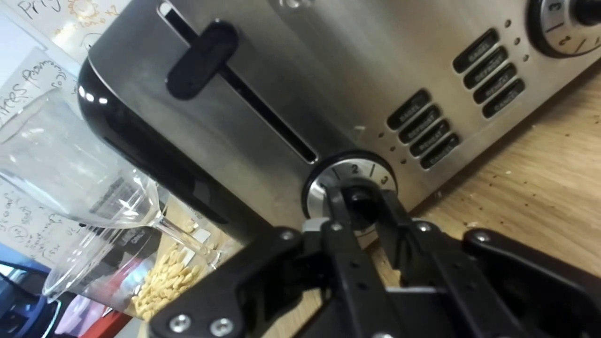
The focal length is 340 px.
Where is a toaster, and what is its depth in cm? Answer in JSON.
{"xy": [264, 99], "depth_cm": 15.6}
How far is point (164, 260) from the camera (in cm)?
47.2
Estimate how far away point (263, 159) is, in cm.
16.8
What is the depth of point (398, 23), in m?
0.152
